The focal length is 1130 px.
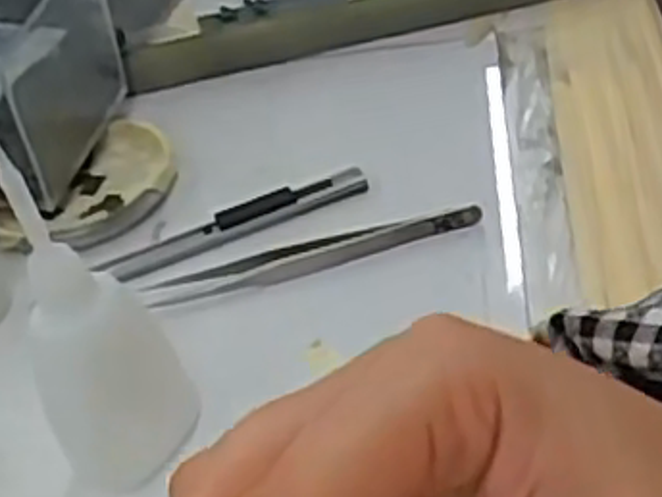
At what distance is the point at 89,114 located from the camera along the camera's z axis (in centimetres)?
52.8

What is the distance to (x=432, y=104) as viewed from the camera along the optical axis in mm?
549

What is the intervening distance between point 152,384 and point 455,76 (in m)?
0.25

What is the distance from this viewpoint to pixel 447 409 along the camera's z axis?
187mm

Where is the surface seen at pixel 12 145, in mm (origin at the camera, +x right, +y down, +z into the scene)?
(-122, -40, 459)

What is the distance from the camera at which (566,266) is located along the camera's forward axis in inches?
15.68

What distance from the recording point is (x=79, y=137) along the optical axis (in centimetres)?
51.6

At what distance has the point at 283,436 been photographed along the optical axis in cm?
19.3

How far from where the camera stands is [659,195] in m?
0.41

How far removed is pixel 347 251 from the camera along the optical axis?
42.5cm

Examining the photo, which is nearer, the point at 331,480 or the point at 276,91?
the point at 331,480

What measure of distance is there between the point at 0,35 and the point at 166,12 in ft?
0.43

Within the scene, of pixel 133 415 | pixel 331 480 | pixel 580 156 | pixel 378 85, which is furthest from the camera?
pixel 378 85

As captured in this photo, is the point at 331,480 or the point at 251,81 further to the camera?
the point at 251,81

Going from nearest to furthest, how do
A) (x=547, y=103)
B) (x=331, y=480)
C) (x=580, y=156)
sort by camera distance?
(x=331, y=480) → (x=580, y=156) → (x=547, y=103)

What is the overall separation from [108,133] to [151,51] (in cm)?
4.5

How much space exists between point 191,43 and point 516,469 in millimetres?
384

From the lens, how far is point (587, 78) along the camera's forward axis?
1.570ft

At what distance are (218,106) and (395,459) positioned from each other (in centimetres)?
37.9

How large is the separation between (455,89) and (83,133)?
17.2 cm

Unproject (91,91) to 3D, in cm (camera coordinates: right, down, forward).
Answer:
(-10.6, -7.1, 53.0)

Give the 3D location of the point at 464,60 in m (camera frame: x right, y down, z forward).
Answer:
(0.064, -0.089, 0.533)

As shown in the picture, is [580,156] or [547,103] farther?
[547,103]
